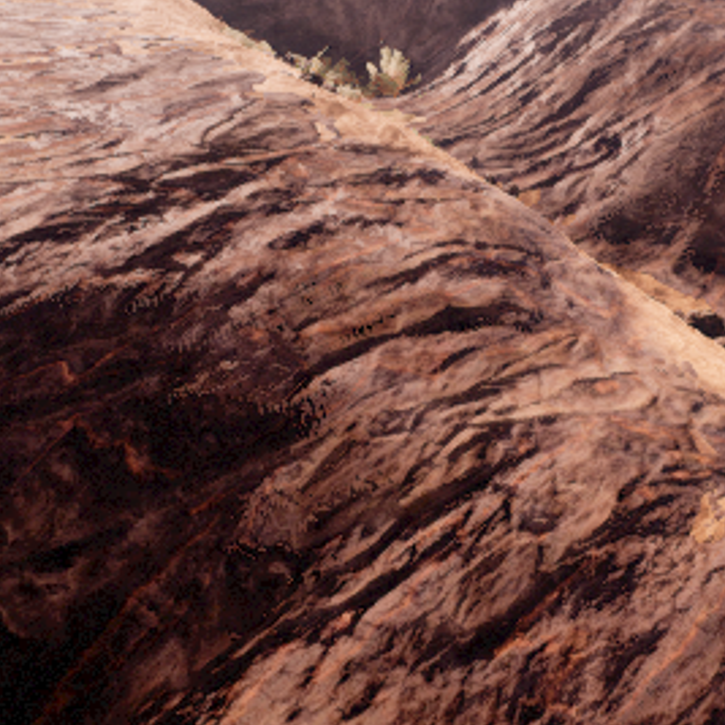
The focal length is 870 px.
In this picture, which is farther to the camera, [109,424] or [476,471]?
[109,424]

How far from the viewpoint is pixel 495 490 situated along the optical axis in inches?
130

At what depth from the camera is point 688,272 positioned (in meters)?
7.19

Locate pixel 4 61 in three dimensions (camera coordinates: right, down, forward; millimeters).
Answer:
(-2620, -2259, 6645)

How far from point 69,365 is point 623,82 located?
700cm

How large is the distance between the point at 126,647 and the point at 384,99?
8.62 meters

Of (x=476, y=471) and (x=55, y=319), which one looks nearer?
(x=476, y=471)

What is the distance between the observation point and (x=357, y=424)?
3641 mm

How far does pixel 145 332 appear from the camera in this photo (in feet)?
13.1

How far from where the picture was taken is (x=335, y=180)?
4.88 metres

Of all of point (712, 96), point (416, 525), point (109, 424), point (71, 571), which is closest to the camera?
point (416, 525)

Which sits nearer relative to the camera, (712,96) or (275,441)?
(275,441)

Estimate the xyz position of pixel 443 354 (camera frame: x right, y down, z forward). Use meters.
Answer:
(0.38, -0.05, 3.84)

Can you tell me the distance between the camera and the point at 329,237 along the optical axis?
4.39 meters

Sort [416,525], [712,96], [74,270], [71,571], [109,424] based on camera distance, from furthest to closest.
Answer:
1. [712,96]
2. [74,270]
3. [109,424]
4. [71,571]
5. [416,525]

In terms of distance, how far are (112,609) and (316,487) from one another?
869 millimetres

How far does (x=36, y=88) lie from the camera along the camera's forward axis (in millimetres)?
6085

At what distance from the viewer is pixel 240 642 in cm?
328

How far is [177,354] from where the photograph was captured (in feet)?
12.9

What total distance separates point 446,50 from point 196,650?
972 cm

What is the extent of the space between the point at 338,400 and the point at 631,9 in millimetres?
8143

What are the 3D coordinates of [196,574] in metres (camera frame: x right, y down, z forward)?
(-0.61, 0.79, 3.45)

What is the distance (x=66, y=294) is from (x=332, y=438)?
1.44 m
